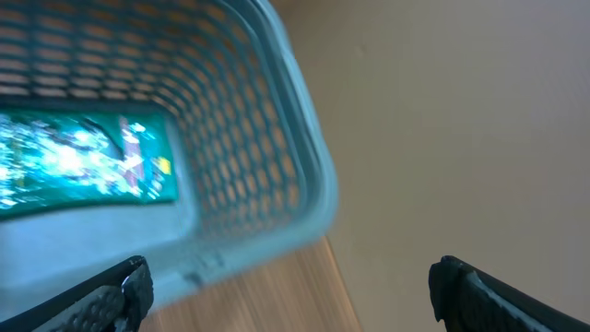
whats closer to the camera point [540, 100] or point [428, 222] point [540, 100]
How much distance separates the camera from point [463, 274] in centimeters? about 8.3 cm
Point [354, 213] — depth in centimeters? about 61.9 cm
How far back from the lens is point [406, 113] in centimeters? about 51.2 cm
Estimate the true distance between point [540, 100] and point [354, 213]. (Unit: centimeters) about 35.7 cm
I want to know how far point [366, 107] is from the camera. (Unit: centimeters) about 56.1 cm
What is the distance between the camera and point [351, 237] in centimeters? about 63.2 cm
